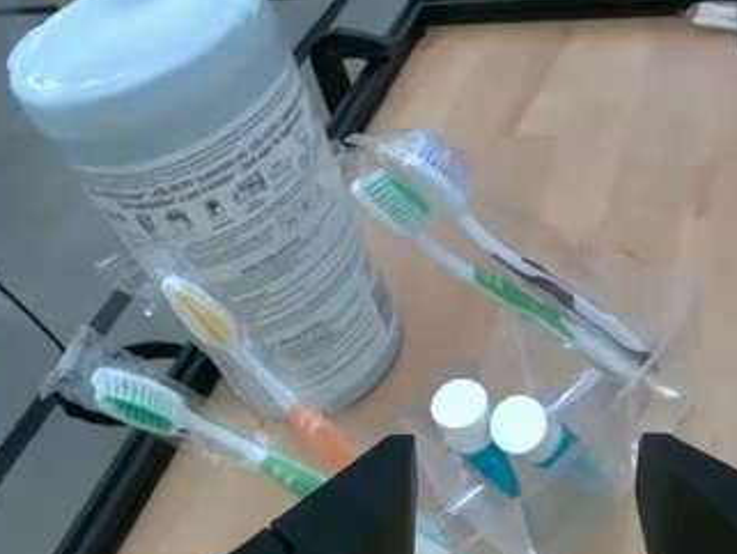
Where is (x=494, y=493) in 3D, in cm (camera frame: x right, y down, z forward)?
(6.1, 10.4, 34.8)

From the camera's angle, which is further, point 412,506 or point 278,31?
point 278,31

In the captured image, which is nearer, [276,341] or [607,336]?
[607,336]

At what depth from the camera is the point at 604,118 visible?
0.52m

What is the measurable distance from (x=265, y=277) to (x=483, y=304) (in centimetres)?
14.9

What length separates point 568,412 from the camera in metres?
0.37

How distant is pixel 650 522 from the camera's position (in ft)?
0.31

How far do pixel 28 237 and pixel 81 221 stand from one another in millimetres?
163

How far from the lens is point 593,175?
482mm

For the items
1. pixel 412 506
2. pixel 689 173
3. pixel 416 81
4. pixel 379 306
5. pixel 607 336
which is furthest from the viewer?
pixel 416 81

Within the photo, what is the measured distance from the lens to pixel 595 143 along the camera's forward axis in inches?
19.79

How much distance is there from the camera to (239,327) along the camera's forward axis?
10.73 inches

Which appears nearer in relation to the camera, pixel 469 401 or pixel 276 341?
pixel 469 401

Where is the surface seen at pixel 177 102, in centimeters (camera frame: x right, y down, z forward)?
(-6.8, -6.3, 28.3)

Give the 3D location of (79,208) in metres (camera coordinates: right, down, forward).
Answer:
(-0.831, -0.195, 2.284)

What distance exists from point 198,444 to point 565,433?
5.41 inches

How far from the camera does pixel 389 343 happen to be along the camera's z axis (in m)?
0.42

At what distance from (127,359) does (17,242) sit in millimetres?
2198

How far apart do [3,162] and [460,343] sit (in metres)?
2.55

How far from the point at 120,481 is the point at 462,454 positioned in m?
0.21

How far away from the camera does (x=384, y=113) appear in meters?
0.60

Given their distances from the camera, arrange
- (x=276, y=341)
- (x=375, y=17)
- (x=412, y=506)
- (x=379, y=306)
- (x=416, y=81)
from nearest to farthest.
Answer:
1. (x=412, y=506)
2. (x=276, y=341)
3. (x=379, y=306)
4. (x=416, y=81)
5. (x=375, y=17)

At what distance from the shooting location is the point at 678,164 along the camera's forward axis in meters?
0.46
